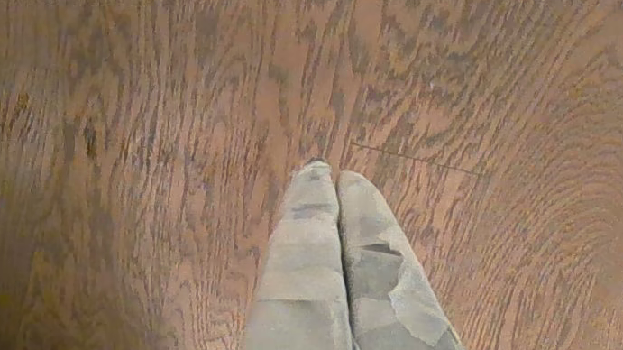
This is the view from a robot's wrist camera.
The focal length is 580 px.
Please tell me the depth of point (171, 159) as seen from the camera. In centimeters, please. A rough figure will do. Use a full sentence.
Point (171, 159) has a depth from the camera of 49 cm.
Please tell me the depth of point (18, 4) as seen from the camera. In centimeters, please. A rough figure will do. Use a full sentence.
Point (18, 4) has a depth from the camera of 46 cm.
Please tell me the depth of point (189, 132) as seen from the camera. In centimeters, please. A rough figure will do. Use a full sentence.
Point (189, 132) has a depth from the camera of 49 cm.
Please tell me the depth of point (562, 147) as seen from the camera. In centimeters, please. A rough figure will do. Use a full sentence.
Point (562, 147) has a depth from the camera of 51 cm.
